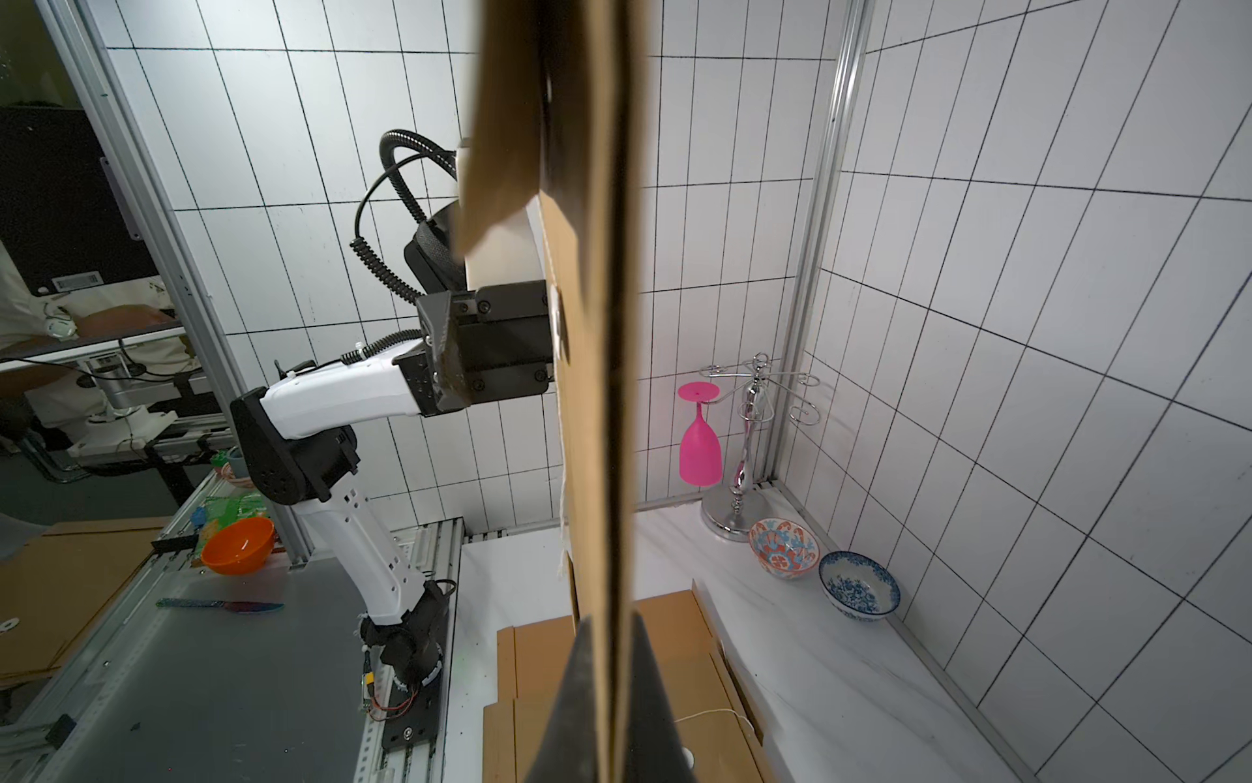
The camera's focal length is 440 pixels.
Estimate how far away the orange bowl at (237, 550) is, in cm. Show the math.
Physical span ~ 10.1 cm
Opposite edges: (228, 526), (254, 571)
Apparent span = sqrt((254 - 228)**2 + (571 - 526)**2) = 52 px
Depth = focal length * physical span / apparent span = 440 * 10.1 / 52 = 85.5 cm
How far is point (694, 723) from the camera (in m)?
0.594
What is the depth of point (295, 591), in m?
0.786
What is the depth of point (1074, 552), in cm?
48.3
